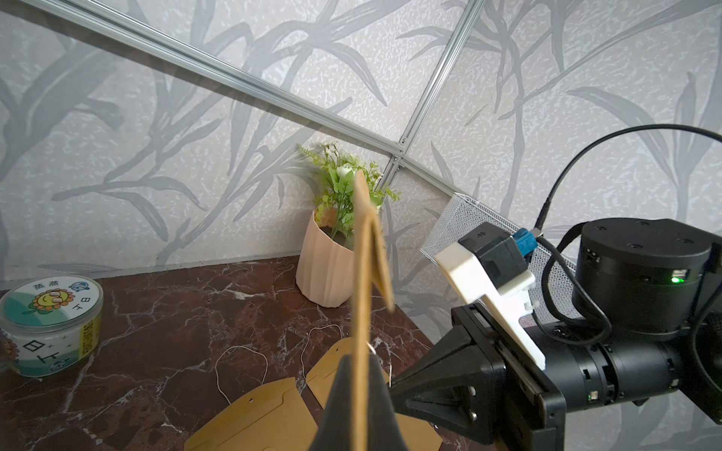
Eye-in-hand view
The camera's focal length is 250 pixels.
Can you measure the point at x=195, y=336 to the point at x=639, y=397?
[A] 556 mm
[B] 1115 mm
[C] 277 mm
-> [A]
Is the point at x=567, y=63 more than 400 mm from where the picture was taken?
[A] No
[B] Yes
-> [B]
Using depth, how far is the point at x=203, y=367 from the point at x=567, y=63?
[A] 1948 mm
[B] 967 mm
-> [B]
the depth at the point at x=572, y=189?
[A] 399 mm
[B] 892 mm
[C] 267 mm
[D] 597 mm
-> [D]
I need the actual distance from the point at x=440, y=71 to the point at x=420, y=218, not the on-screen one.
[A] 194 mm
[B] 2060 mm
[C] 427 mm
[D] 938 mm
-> [C]
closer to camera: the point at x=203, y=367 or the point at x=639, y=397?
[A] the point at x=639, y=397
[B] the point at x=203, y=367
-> [A]
